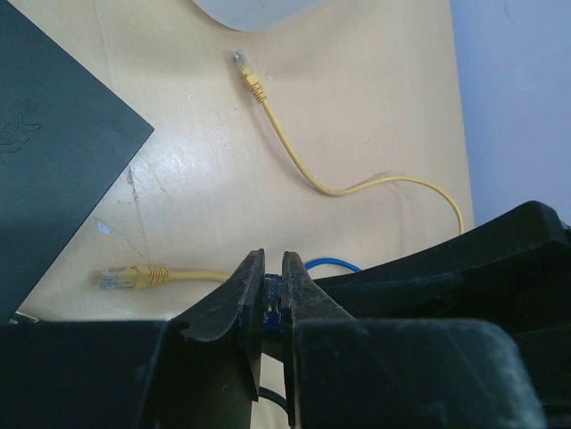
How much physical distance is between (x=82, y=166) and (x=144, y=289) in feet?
0.291

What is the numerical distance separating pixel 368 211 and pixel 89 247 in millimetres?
296

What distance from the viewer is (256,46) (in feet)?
0.995

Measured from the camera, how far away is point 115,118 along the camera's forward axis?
20.0 cm

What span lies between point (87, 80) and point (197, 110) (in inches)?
3.31

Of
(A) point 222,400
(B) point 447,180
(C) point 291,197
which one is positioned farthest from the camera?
(B) point 447,180

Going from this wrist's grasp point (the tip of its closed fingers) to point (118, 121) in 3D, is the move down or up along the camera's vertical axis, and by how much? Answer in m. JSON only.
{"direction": "up", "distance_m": 0.073}

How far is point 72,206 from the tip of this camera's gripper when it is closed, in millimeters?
117

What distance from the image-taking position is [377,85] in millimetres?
433

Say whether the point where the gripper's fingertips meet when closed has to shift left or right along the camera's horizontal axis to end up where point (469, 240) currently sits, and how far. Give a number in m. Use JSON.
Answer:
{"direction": "right", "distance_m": 0.079}

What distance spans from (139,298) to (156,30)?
18.5 cm

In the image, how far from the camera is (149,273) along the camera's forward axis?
0.225 m

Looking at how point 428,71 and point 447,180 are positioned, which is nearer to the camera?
point 428,71

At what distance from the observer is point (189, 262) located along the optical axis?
25.6 cm

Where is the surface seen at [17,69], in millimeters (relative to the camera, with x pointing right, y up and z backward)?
(-133, 74, -170)

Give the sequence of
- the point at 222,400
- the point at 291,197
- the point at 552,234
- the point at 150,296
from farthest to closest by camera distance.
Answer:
the point at 291,197, the point at 150,296, the point at 552,234, the point at 222,400

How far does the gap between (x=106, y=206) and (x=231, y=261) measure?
0.102 metres

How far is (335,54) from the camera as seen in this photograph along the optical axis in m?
0.378

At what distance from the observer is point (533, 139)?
1.897ft

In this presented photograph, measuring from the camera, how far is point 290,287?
0.326 feet

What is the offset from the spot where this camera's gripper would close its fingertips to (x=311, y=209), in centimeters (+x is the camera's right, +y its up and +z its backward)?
(2.9, 2.6, -19.6)

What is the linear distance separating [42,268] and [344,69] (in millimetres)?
343

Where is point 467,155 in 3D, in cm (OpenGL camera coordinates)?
(34.0, 12.2, -65.5)

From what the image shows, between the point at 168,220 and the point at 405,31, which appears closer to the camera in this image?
the point at 168,220

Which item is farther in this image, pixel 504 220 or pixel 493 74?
pixel 493 74

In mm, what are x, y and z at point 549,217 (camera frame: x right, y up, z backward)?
(93, 1, -124)

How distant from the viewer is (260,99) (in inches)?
11.23
